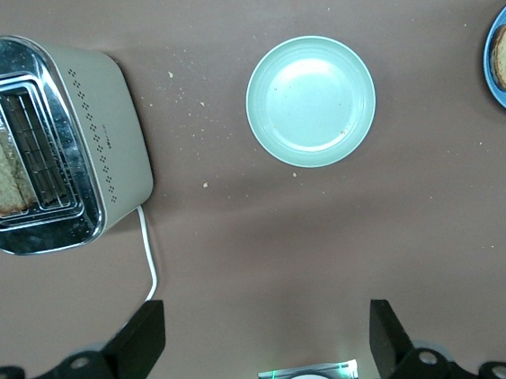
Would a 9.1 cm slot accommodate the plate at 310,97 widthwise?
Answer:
nope
